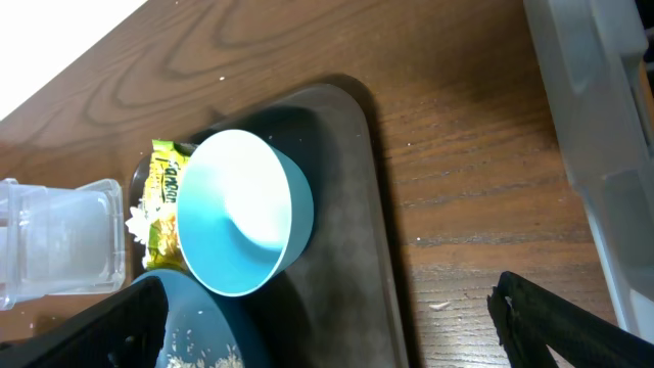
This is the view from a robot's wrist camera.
How far would my fingertips travel in a straight line to get to the black tray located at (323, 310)?
About 16.4 centimetres from the black tray.
